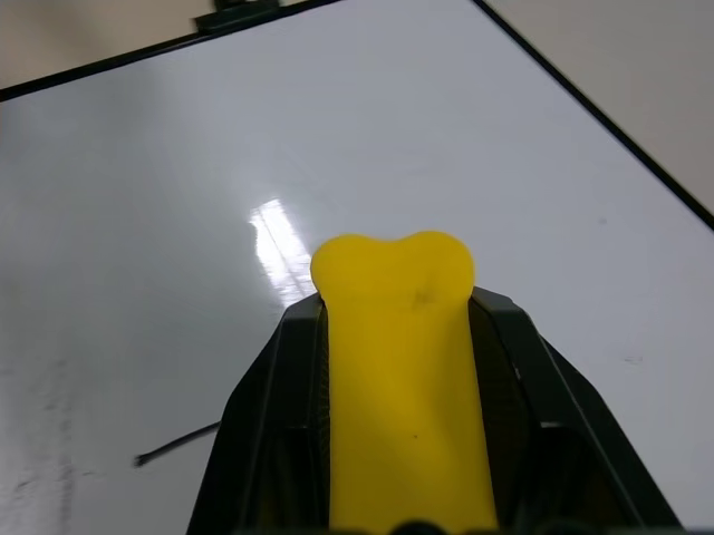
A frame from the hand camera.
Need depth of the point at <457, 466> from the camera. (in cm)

Its depth is about 7.3 cm.

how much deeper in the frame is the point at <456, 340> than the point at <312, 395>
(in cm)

Around 2.3 cm, I think.

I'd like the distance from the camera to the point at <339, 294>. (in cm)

I'd say 9.1 cm.

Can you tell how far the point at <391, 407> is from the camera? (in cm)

Estimated at 7.9 cm.

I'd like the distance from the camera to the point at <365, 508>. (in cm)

7.2 cm from the camera.

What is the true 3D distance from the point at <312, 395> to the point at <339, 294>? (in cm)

Roughly 3.1 cm.

